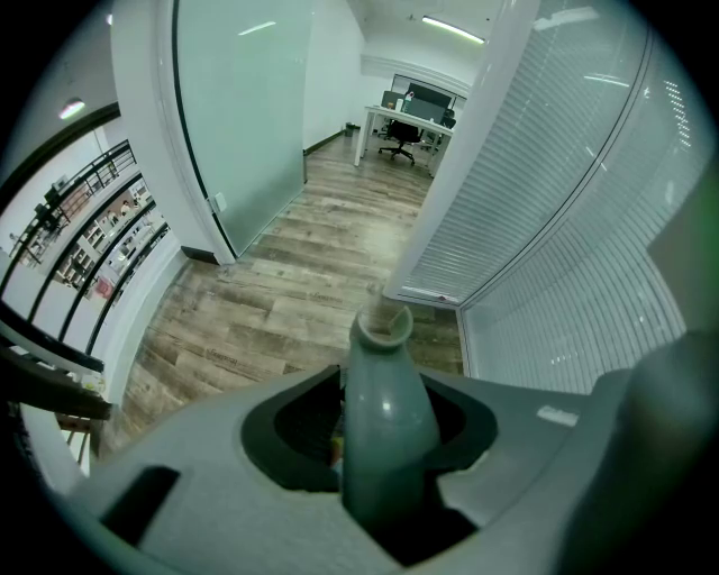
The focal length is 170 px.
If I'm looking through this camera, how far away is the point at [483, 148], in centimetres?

31.8

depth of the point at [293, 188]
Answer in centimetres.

126.2

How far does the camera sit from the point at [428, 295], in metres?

0.907

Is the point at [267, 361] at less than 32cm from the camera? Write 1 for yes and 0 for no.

0

